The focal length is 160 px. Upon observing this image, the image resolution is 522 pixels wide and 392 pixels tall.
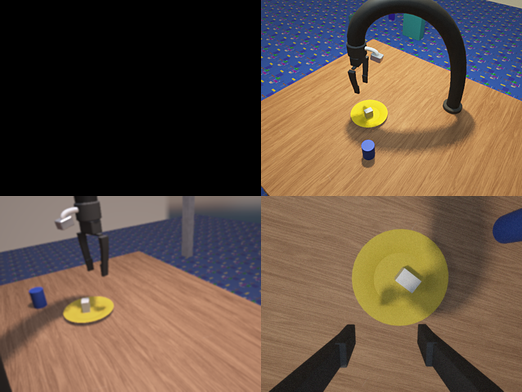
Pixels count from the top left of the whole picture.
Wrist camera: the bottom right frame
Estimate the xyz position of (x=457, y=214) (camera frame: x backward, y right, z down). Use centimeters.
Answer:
(-27.2, 11.3, -13.5)

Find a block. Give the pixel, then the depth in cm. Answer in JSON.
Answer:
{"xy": [407, 280], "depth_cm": 24.9}

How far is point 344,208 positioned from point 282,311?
0.709ft

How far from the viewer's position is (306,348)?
12.34 inches

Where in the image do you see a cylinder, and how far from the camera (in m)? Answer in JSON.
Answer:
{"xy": [508, 227], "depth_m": 0.242}

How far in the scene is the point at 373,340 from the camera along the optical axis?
1.031ft

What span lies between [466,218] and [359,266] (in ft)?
0.661

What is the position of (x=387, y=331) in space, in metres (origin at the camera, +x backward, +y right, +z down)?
(-0.311, -0.007, 0.072)

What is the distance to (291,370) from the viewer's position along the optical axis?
0.322m

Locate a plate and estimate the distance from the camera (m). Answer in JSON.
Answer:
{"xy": [383, 271], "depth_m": 0.283}

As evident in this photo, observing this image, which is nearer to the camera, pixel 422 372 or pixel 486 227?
pixel 486 227

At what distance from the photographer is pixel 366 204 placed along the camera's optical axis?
10.40 inches

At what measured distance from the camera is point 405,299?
29.5cm

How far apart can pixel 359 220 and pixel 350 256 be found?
0.062m

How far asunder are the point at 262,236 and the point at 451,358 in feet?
1.099

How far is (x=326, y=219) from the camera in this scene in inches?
10.51

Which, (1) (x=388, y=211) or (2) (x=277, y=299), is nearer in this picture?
(1) (x=388, y=211)

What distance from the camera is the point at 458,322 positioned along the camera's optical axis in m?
0.312

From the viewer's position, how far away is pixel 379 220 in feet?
0.885

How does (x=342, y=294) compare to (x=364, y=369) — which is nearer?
(x=342, y=294)
